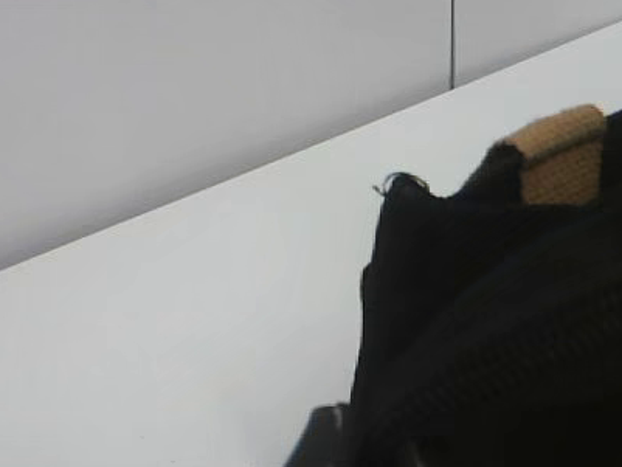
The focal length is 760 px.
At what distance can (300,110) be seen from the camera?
0.633 meters

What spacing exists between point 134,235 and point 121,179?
0.146 ft

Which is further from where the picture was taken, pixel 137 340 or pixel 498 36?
pixel 498 36

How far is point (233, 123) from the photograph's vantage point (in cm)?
60.8

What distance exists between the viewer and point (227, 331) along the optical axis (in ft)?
1.583

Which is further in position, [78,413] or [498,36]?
[498,36]

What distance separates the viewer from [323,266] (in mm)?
524

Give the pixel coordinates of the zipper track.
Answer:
[557, 335]

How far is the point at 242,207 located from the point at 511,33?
0.307 m

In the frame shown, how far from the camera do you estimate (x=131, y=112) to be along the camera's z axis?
1.845ft

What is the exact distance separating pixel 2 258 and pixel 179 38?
204 millimetres

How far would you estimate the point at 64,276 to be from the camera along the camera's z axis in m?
0.543

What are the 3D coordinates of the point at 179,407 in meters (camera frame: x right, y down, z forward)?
(-0.075, 0.100, 0.439)

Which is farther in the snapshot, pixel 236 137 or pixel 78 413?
pixel 236 137

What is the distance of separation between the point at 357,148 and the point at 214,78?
0.132 m

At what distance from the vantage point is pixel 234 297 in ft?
1.668

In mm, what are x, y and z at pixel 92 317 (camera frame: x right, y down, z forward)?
(-142, 55, 507)

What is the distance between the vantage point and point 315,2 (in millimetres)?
589
